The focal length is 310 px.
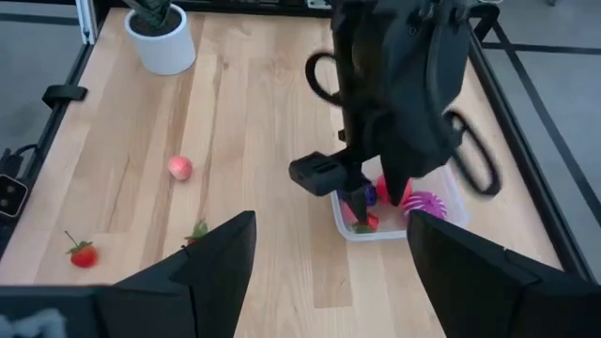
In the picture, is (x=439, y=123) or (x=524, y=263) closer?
(x=524, y=263)

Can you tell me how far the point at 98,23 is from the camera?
562 millimetres

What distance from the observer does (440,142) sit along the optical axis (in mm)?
242

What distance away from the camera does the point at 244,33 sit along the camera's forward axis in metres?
0.595

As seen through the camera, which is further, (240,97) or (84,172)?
(240,97)

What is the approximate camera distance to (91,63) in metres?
0.521

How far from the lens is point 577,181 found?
1588 mm

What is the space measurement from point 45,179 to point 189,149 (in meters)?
0.192

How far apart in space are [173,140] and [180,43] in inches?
6.45

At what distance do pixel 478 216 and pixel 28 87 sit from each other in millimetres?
1897

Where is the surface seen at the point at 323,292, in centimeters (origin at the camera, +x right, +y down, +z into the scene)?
(2.7, 15.1, 37.5)

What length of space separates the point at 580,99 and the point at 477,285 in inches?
101.01

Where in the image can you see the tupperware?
[399, 208]

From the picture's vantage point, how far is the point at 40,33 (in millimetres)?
1604

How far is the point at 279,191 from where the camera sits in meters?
0.436

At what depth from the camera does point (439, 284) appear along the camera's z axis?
0.085 meters

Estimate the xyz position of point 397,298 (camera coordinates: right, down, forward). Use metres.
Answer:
(0.121, 0.160, 0.379)

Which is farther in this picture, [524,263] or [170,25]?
[170,25]
